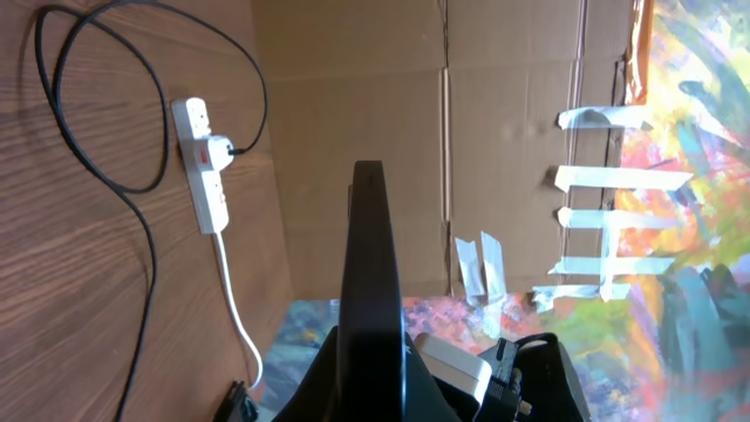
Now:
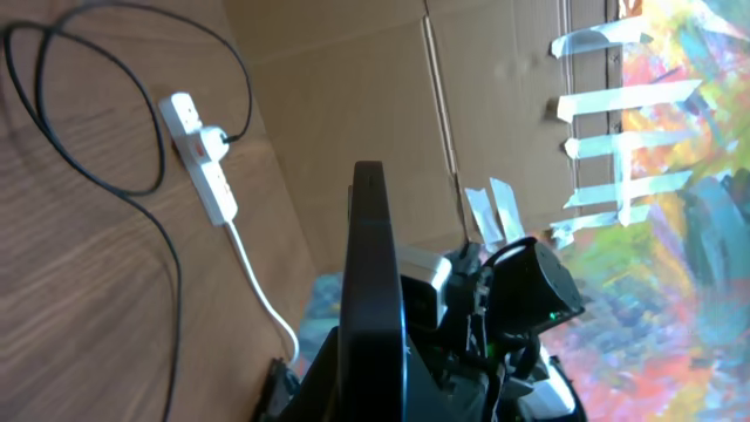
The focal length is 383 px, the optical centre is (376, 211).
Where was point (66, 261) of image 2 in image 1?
[45, 250]
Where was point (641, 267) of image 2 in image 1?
[615, 345]
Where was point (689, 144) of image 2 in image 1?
[675, 232]
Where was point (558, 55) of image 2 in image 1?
[564, 127]
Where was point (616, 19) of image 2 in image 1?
[622, 104]
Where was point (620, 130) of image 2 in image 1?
[612, 208]
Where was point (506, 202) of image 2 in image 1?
[493, 257]
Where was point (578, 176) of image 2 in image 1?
[566, 244]
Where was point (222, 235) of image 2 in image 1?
[208, 244]
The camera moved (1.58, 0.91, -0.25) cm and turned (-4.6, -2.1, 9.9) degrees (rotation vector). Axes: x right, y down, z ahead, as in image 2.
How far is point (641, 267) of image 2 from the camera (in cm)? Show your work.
Same point in image 1: (615, 345)
Lens distortion: small
With the camera's turn undone = (615, 345) rotated by (4.6, 2.1, -9.9) degrees = (647, 270)
Parallax in x = 647 - 641 = 6 px, too small to triangulate
Depth ≈ 109.8 cm
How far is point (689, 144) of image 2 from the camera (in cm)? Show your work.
Same point in image 1: (675, 232)
Lens distortion: small
With the camera's turn undone = (675, 232) rotated by (4.6, 2.1, -9.9) degrees = (696, 147)
Parallax in x = 696 - 689 = 7 px, too small to triangulate
Depth ≈ 96.5 cm
